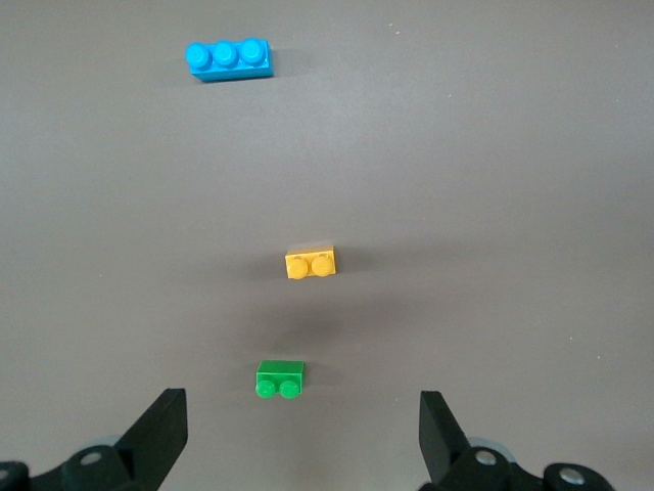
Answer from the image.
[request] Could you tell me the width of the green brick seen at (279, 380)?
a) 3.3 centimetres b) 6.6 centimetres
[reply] b)
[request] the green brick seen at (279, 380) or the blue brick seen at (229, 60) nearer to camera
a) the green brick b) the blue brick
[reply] b)
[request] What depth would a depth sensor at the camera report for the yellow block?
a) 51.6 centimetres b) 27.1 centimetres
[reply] a)
